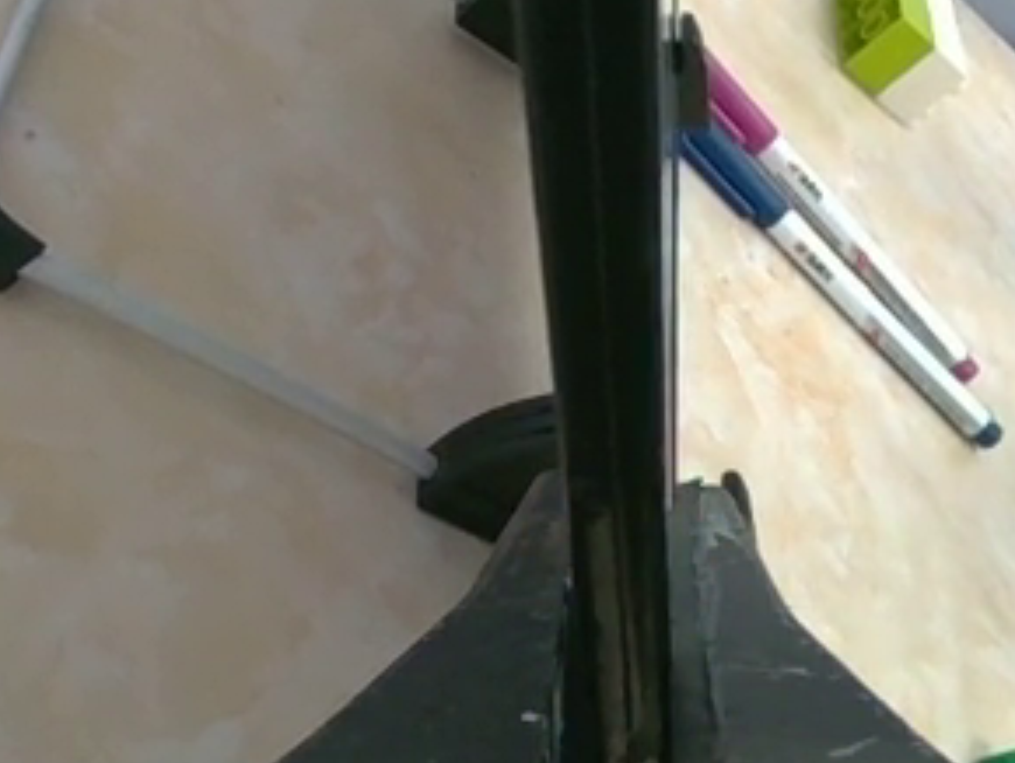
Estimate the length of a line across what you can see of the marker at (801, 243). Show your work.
Physical size ≈ 13.7 cm
Endpoints: (693, 135), (997, 439)
Size in the image = sqrt((997 - 693)^2 + (439 - 135)^2) = 430 px
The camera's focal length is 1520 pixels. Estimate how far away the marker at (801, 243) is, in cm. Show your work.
Depth = focal length * physical size / size in the image = 1520 * 13.7 / 430 = 48.4 cm
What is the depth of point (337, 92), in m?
0.337
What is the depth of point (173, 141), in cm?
28.8
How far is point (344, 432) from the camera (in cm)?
27.7
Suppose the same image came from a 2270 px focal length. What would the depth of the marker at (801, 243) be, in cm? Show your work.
Depth = focal length * physical size / size in the image = 2270 * 13.7 / 430 = 72.3 cm
